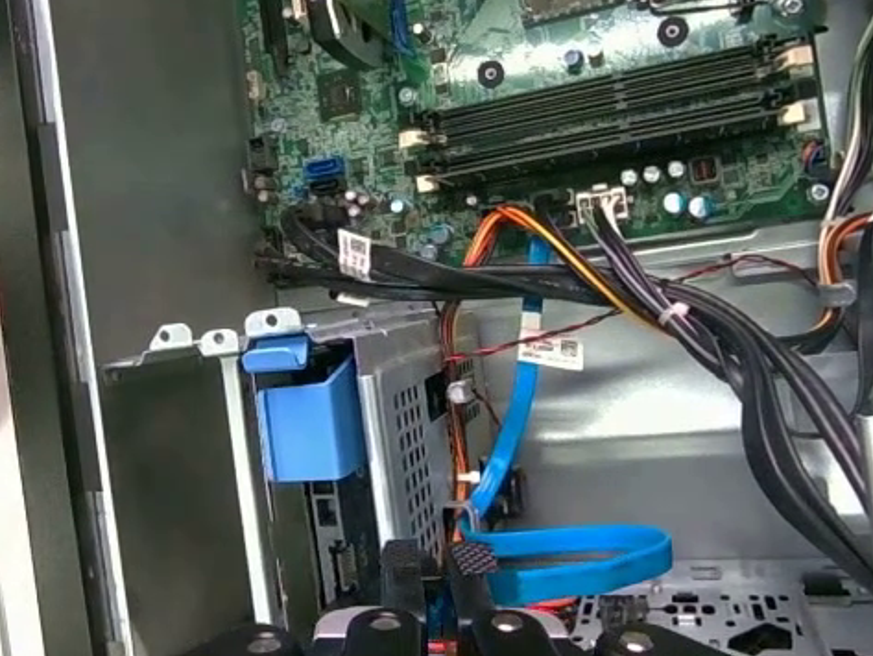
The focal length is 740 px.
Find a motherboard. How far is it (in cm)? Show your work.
Position in the image: (562, 26)
Opposite edges: (246, 51), (813, 51)
Size in the image = 813 - 246 = 567 px
Real size ~ 24.6 cm
Distance from the camera = focal length * real size / size in the image = 740 * 24.6 / 567 = 32.1 cm
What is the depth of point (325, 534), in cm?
20.3
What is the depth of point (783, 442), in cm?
19.9
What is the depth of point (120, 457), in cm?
22.9
